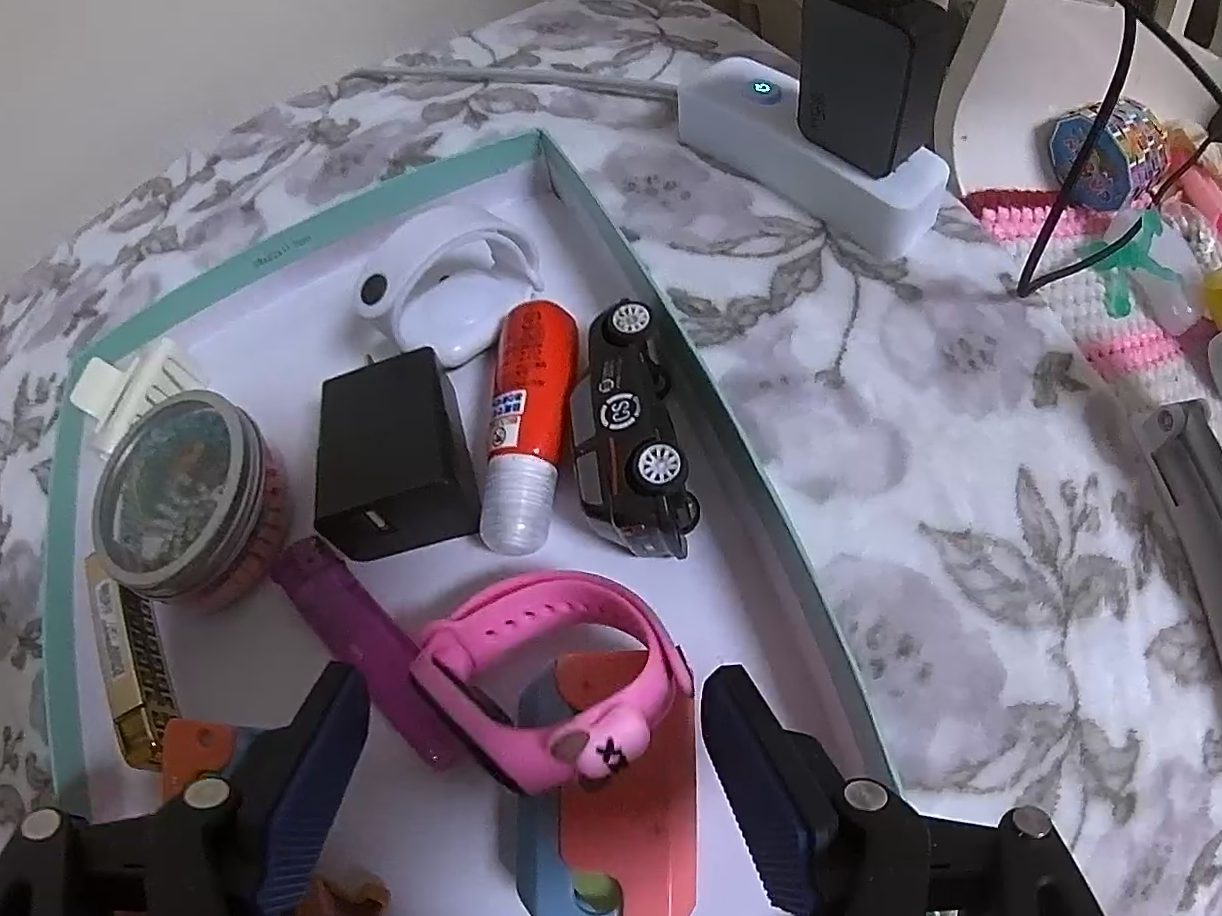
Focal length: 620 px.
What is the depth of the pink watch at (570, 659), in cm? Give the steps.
True size ≈ 4.8 cm
Opposite edges: (469, 747), (640, 599)
Size in the image = sqrt((640 - 469)^2 + (747 - 599)^2) = 226 px
Depth = focal length * true size / size in the image = 620 * 4.8 / 226 = 13.2 cm
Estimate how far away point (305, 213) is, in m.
0.262
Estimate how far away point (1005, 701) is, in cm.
12.9
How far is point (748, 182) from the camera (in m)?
0.218
